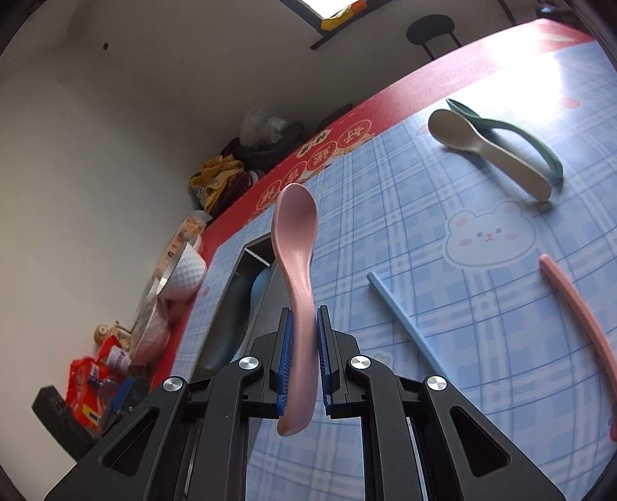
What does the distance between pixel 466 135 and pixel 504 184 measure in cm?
6.1

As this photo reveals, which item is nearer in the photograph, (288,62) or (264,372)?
(264,372)

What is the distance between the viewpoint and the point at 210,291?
16.84 inches

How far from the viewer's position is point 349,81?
0.951 m

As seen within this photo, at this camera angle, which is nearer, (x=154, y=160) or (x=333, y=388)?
(x=333, y=388)

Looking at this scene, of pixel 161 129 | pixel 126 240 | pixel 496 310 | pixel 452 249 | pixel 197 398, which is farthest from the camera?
pixel 161 129

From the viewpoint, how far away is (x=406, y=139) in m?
0.252

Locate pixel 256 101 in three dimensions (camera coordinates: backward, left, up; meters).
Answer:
(-1.088, 0.263, 0.775)

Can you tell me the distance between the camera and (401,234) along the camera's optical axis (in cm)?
18.3

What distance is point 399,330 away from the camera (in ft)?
0.455

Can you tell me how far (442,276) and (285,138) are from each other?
3.386 feet

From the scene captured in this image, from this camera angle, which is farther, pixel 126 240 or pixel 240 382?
pixel 126 240

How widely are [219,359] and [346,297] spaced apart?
15.8 cm

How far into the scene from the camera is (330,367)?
0.077m

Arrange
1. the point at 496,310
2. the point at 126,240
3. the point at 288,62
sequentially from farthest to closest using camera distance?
the point at 288,62 > the point at 126,240 > the point at 496,310

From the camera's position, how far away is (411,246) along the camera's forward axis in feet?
0.554

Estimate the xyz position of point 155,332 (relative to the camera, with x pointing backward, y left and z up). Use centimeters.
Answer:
(-43.2, 32.9, -17.3)

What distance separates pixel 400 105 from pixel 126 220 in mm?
967

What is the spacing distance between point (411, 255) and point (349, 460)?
14.3cm

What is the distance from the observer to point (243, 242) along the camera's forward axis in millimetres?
438

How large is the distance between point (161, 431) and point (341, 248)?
0.202m

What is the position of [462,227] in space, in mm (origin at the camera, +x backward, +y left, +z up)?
(-144, -105, 17)

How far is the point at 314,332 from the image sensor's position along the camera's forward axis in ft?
0.370
